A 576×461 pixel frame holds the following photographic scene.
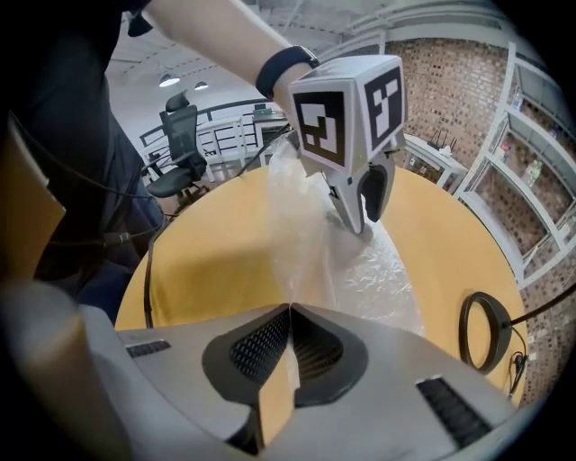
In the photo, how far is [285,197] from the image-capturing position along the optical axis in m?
0.251

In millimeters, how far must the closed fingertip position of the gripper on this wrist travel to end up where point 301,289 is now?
48

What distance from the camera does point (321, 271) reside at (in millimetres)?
160

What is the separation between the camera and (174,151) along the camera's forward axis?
41.49 inches

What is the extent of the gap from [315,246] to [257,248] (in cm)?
7.9

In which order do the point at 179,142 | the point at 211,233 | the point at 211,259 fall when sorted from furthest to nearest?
the point at 179,142
the point at 211,233
the point at 211,259

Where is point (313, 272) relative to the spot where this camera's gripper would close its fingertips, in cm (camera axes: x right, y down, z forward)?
(3.7, -0.3, 5.3)

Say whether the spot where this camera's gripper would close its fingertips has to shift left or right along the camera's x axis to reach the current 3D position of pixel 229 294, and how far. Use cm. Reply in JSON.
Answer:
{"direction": "left", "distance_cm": 6.3}

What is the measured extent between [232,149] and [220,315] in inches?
106.23

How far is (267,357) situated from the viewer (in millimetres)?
76

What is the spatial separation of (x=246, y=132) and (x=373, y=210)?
8.479 ft

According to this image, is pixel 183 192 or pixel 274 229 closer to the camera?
pixel 274 229

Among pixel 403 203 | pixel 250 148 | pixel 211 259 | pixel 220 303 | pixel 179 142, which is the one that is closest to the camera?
pixel 220 303

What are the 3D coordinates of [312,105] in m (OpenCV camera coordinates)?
(0.017, -0.088, 0.075)

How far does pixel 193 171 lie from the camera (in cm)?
99.1

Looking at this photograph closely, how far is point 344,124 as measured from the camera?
0.069 meters

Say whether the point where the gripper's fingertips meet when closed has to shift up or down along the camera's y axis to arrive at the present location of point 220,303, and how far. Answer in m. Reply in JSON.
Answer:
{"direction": "down", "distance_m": 0.032}

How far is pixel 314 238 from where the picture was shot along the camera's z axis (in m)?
0.192

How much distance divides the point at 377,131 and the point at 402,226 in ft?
0.675

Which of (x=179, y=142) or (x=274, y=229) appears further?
(x=179, y=142)

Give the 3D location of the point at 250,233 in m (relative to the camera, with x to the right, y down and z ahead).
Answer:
(-0.057, 0.003, 0.202)

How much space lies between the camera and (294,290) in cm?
14.7

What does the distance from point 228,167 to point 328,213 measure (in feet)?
7.563

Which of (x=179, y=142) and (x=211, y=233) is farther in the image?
(x=179, y=142)

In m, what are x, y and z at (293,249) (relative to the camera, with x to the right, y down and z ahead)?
(0.007, 0.025, 0.181)

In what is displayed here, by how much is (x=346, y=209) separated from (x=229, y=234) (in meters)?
0.173

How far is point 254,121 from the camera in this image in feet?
3.400
